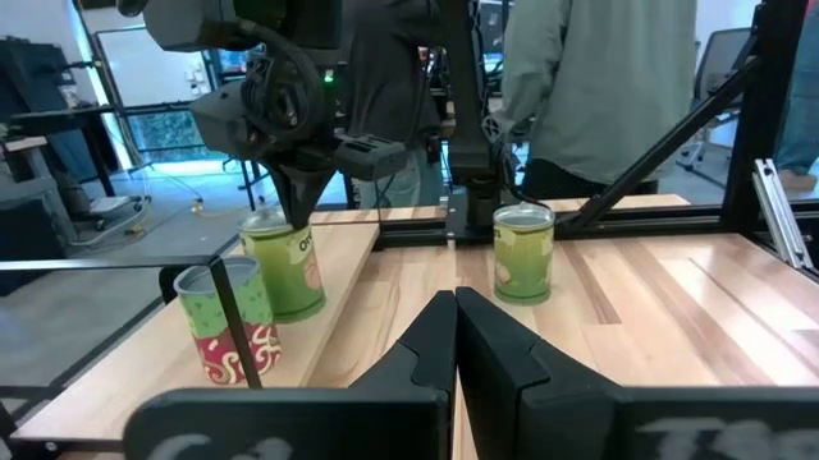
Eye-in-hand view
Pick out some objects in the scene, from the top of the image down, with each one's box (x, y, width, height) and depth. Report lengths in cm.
- whiteboard: [97, 27, 114, 80], 363.8 cm
- green can: [239, 208, 87, 115], 38.4 cm
- green and red cup: [174, 257, 108, 128], 30.8 cm

